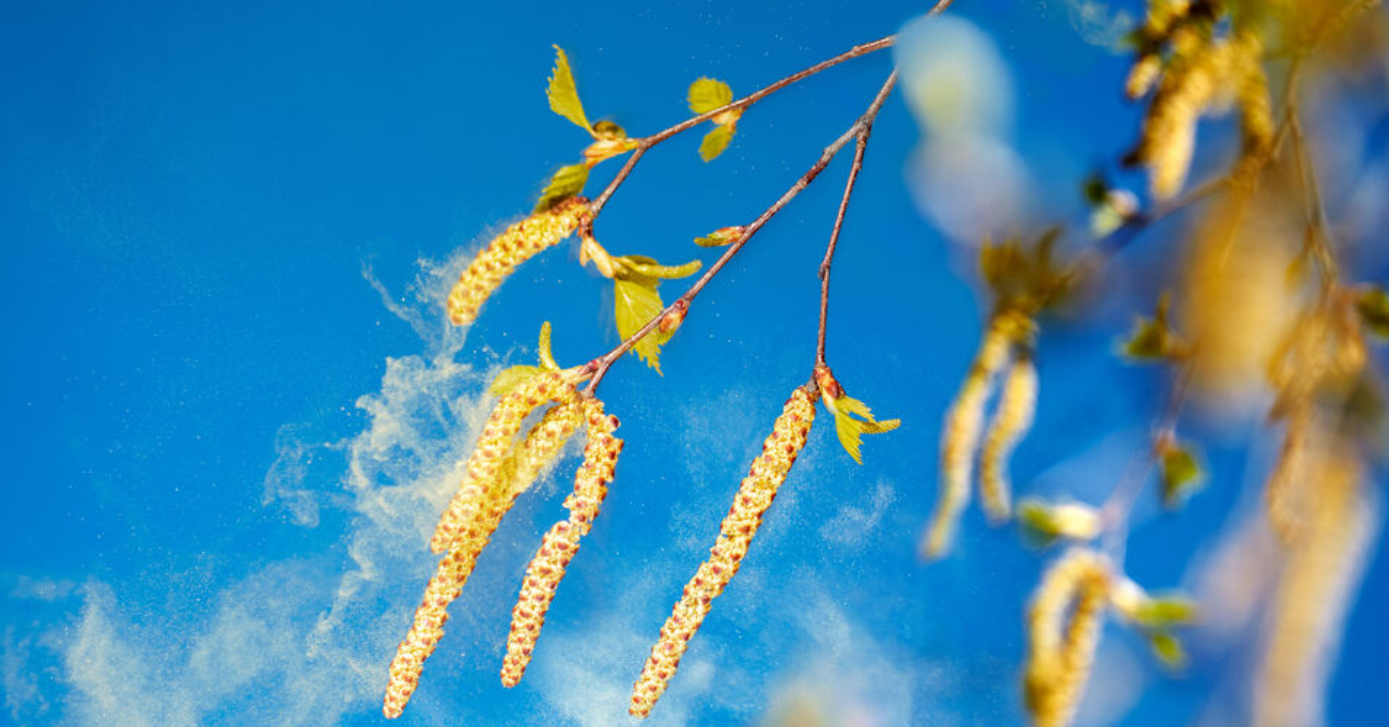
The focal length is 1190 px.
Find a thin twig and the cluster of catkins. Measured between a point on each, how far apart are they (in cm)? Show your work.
Thin twig: pixel (747, 235), depth ≈ 15.9 cm
Cluster of catkins: pixel (493, 502), depth ≈ 19.7 cm
Difference in the image plane ≈ 5.7 cm
Depth difference = 19.7 - 15.9 = 3.8 cm
Distance = √(difference in the image plane² + depth difference²) = √(5.7² + 3.8²) = 6.9 cm
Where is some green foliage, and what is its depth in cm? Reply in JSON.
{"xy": [644, 301], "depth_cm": 17.2}
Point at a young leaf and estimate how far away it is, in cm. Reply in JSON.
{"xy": [849, 415], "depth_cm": 17.6}
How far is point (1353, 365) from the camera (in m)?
0.11
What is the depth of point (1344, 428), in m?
0.10
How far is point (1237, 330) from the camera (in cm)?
10.6
